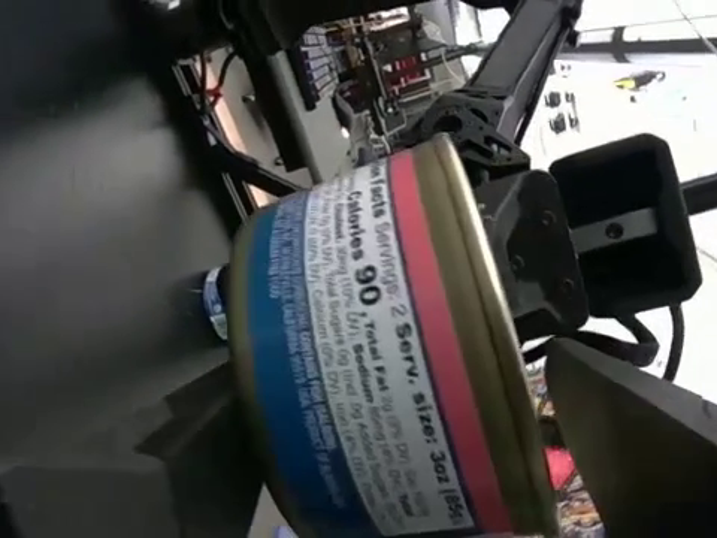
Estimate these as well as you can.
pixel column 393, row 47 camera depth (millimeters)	3864
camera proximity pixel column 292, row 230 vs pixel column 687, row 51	pixel column 292, row 230
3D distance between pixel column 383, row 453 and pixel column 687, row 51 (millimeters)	2925
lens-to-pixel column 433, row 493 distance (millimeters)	81
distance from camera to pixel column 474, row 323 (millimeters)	75
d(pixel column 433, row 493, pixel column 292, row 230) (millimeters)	52
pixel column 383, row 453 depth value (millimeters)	79
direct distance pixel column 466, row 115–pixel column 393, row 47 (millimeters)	3959
